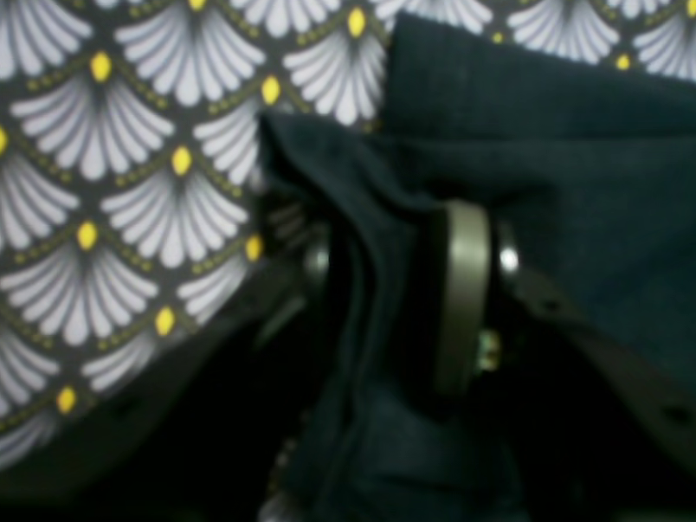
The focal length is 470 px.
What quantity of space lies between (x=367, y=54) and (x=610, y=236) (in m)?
0.078

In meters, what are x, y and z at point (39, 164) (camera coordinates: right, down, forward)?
(-0.070, -0.022, 0.116)

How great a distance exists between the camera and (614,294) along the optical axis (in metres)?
0.118

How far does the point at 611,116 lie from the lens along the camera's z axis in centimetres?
11.6

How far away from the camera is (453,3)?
0.121 meters

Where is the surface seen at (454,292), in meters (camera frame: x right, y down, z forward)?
(0.022, 0.006, 0.092)

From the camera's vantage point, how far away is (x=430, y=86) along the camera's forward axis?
0.372 feet

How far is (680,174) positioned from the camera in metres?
0.117

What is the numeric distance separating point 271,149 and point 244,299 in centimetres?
4.5

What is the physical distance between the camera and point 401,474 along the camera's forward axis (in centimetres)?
11.1

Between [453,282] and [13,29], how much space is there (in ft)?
0.371

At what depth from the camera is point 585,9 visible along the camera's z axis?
0.407 ft

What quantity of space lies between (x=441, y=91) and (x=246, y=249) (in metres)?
0.062

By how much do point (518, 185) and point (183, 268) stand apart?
0.085 metres

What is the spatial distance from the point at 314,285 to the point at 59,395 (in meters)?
0.072

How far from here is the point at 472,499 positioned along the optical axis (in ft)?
0.366

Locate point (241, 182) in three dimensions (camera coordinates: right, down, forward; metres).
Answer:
(-0.026, -0.020, 0.121)

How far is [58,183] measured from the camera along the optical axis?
0.117m
